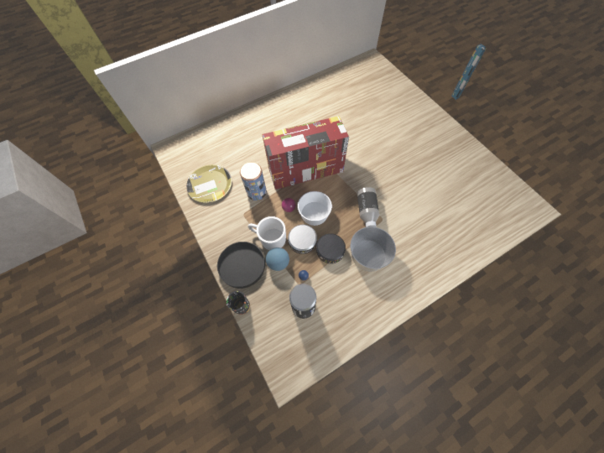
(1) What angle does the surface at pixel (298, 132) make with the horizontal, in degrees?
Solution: 0
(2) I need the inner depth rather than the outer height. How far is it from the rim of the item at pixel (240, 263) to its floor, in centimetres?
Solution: 2.0
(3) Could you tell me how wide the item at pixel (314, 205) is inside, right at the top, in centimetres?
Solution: 9.8
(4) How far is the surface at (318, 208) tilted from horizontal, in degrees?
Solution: 1
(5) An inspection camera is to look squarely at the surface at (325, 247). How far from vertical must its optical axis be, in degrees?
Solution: 0
